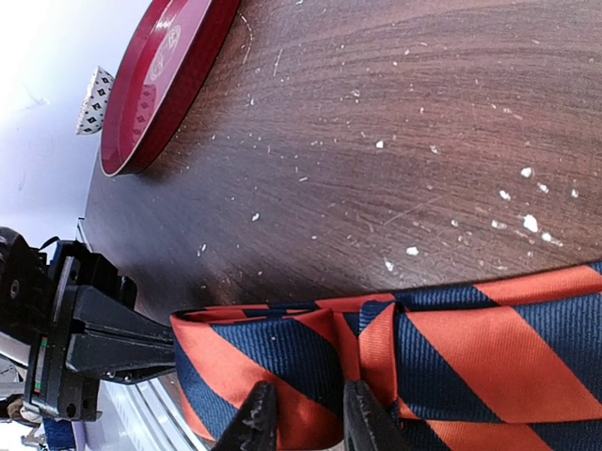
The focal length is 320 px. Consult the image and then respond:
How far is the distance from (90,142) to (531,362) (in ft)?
2.231

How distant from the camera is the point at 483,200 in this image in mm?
88

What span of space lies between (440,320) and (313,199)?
0.073 meters

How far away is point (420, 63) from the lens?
0.350ft

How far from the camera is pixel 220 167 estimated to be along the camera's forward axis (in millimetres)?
186

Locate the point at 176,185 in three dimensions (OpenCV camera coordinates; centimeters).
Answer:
(-9.7, -2.8, 22.5)

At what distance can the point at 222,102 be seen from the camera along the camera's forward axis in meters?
0.198

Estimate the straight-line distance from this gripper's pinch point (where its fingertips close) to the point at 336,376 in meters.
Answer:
0.010

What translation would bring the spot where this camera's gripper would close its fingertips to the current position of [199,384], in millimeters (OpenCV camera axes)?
(-39, 3, 7)

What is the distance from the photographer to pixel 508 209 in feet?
0.271

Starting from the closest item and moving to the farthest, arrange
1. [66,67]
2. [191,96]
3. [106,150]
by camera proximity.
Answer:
1. [191,96]
2. [106,150]
3. [66,67]

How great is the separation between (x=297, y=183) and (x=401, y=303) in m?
0.071

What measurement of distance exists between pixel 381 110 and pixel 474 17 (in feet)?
0.180

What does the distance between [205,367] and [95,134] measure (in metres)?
0.597

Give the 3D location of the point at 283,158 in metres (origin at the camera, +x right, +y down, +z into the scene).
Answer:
(-0.010, -0.031, 0.150)

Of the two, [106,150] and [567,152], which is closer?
[567,152]

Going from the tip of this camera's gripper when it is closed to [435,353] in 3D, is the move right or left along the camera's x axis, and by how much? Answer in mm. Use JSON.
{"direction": "right", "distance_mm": 35}

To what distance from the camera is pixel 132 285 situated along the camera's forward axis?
0.193m

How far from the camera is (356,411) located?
0.242 ft

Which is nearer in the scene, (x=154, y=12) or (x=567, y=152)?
(x=567, y=152)

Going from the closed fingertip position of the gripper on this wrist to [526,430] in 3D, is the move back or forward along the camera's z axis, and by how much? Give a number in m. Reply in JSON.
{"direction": "back", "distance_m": 0.031}

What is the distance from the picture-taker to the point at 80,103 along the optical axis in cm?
47.5

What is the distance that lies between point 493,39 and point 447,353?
106 mm

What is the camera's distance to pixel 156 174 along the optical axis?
0.257 m

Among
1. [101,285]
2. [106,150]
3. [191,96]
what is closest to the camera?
[101,285]

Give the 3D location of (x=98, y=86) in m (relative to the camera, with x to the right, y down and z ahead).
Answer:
(-0.296, -0.195, 0.362)

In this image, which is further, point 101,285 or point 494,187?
point 101,285
